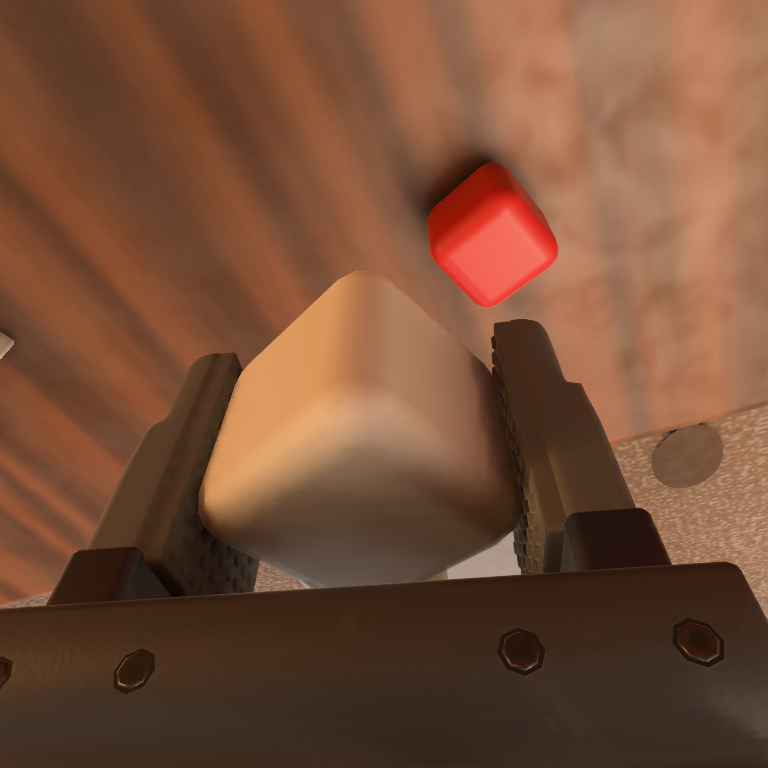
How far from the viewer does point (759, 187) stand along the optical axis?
229 millimetres

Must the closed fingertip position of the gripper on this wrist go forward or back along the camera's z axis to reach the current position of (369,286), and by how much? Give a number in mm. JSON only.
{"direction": "back", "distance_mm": 33}

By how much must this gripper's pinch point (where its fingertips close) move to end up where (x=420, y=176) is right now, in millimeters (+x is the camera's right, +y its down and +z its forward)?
(17, -90, 96)

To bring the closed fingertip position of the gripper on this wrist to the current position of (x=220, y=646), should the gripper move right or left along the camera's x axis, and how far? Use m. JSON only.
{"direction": "left", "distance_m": 0.017}

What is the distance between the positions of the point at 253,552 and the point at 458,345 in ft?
0.179

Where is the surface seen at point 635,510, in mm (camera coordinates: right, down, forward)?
(34, 17, 75)

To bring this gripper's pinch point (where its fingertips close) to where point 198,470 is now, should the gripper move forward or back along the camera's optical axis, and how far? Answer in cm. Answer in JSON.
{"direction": "back", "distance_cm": 3.3}

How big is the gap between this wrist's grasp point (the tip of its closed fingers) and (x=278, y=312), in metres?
0.154

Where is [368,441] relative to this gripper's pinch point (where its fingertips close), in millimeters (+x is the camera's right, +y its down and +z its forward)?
(0, 4, -54)

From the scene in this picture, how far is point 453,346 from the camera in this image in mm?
108

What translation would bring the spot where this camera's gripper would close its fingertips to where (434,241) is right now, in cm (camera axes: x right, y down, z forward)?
(2.2, -5.8, 7.9)

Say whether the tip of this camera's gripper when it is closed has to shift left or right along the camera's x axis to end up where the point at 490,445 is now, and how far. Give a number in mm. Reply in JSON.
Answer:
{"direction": "right", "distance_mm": 20}

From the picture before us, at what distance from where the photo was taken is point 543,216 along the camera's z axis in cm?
22.1

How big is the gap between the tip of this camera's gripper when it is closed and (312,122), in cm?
13.7

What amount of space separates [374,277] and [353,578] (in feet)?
0.180

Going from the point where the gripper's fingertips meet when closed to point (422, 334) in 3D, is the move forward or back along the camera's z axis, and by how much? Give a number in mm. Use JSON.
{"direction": "back", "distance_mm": 32}

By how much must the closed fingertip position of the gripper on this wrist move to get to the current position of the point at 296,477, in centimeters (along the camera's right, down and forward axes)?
(-1.1, 1.0, -4.9)

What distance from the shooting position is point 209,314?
10.73 inches

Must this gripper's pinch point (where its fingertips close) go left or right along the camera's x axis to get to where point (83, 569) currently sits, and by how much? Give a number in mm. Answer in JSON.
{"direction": "left", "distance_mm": 42}

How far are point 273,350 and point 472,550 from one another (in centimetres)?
5.2
